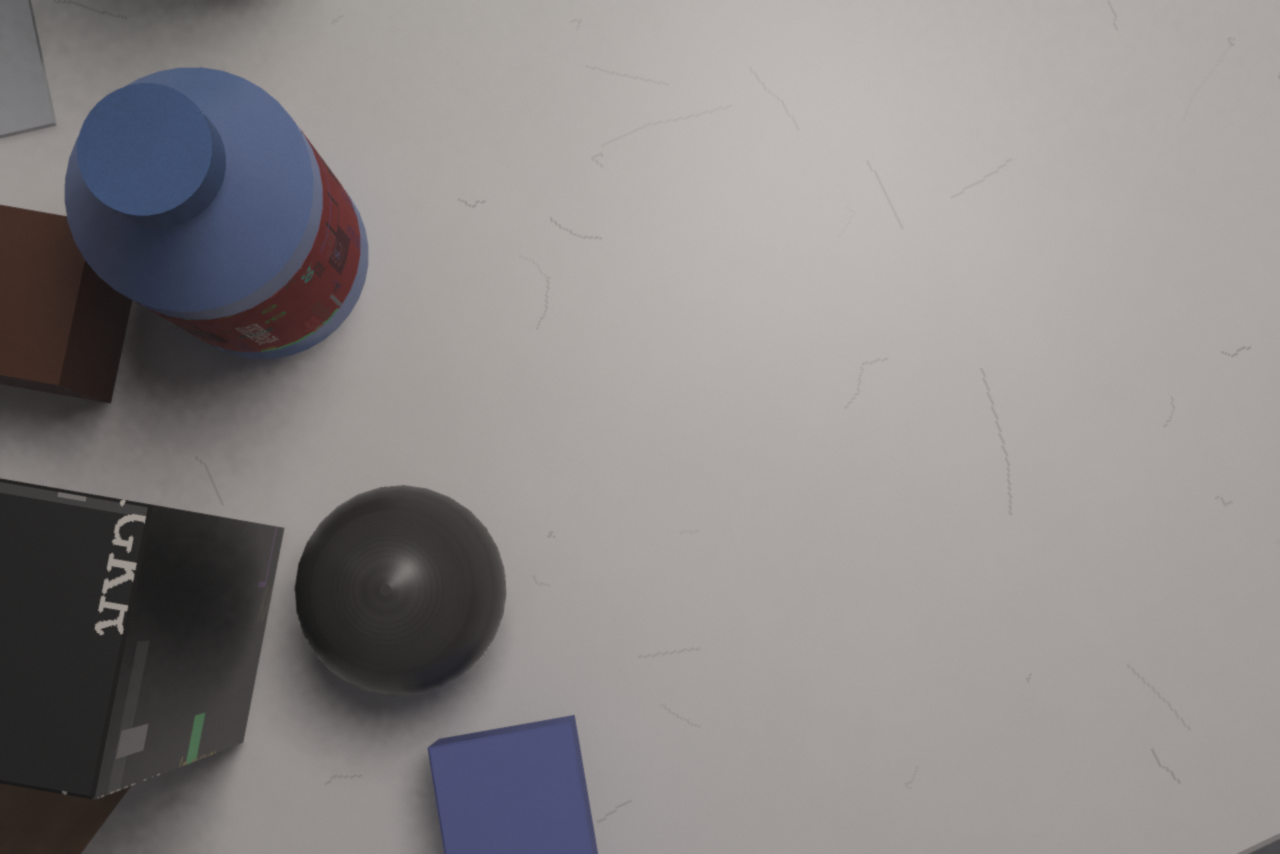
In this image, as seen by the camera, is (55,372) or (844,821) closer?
(55,372)

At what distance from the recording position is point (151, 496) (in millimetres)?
494

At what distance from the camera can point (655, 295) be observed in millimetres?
499

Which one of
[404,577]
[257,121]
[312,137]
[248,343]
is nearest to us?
[257,121]

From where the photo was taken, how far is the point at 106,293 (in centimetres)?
47.6

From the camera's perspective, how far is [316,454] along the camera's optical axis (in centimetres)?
49.5

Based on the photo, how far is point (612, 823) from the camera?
0.485 metres

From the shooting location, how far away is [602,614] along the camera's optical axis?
0.490m

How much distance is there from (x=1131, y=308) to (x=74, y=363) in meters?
0.299

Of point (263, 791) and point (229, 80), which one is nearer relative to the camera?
point (229, 80)

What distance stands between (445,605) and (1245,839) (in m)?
0.237

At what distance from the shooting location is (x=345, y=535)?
1.452 feet

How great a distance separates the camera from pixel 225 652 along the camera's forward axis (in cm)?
44.6

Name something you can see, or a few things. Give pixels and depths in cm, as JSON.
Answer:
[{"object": "bottle", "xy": [215, 213], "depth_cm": 39.5}]

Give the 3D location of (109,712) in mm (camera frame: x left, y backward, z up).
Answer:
(110, -355, -59)

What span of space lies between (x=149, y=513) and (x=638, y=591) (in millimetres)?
170

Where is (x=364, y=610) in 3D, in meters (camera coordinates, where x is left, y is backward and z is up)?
(0.070, -0.435, -0.047)

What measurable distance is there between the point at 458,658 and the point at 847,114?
0.643ft
